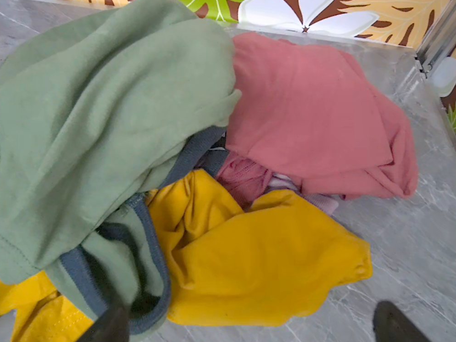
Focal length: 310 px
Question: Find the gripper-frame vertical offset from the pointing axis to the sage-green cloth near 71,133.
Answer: 0.014m up

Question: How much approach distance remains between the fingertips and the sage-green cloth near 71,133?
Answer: around 0.098m

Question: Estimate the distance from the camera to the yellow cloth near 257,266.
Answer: around 0.229m

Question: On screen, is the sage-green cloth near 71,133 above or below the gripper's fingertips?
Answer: above

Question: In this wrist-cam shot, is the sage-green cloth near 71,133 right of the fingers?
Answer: no

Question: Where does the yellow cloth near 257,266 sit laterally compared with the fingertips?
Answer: 0.008m to the right

